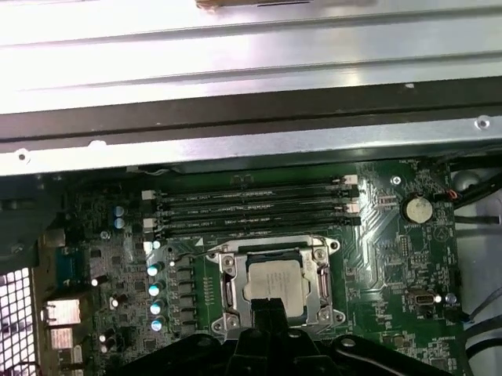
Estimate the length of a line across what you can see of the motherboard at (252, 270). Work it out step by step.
Physical span ≈ 30.5 cm
Edges: (59, 273), (457, 267)
Span in the image = √((457 − 59)² + (273 − 267)²) = 398 px
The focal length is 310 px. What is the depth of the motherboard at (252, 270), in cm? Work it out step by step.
Depth = focal length × physical span / span in the image = 310 × 30.5 / 398 = 23.8 cm
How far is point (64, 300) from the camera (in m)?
0.210
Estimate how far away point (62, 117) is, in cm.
9.1
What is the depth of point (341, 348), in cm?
10.4
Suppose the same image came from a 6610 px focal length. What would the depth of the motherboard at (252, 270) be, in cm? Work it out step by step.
Depth = focal length × physical span / span in the image = 6610 × 30.5 / 398 = 506.5 cm
